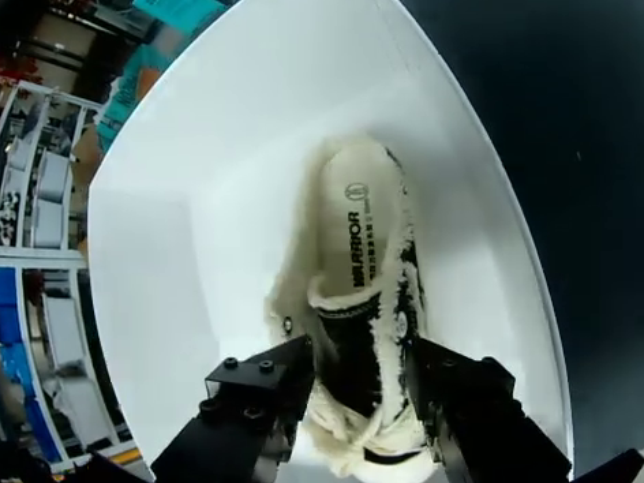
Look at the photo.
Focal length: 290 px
In the comparison between pixel (251, 83) and pixel (292, 115), the closer to the camera is pixel (251, 83).
Looking at pixel (400, 455) and pixel (221, 135), the camera sits closer to pixel (400, 455).
Measured from the camera, pixel (392, 32) is 146 millimetres away.
Of the pair pixel (208, 108) and pixel (146, 212), the one farther out is pixel (146, 212).
Pixel (400, 455) lies at a distance from pixel (221, 135) of about 280 millimetres.
A straight line from pixel (208, 108) to pixel (392, 32) would be 142 millimetres long.
